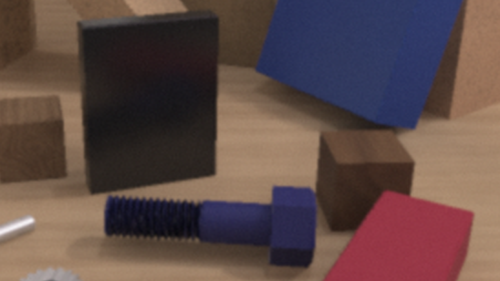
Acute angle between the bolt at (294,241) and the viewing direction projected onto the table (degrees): 89
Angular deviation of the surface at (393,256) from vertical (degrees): 90
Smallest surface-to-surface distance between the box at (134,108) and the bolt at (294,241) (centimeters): 3
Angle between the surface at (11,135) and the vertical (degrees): 0
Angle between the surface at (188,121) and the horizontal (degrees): 90
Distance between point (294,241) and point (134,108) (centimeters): 9
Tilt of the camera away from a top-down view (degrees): 65
